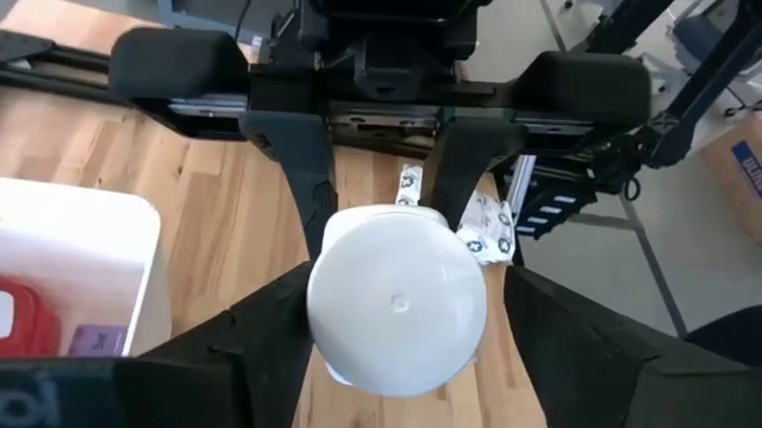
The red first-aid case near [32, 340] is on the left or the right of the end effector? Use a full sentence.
Measured against the claw, the red first-aid case near [32, 340] lies left.
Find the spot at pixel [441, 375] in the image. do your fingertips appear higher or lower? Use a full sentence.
The fingertips are higher in the image.
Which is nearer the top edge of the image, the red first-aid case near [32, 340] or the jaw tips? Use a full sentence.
The jaw tips are closer to the top edge than the red first-aid case near [32, 340].
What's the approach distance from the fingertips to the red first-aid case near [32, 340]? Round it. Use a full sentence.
Only counting the approach direction, the red first-aid case near [32, 340] is forward of the fingertip plane by 6 in.
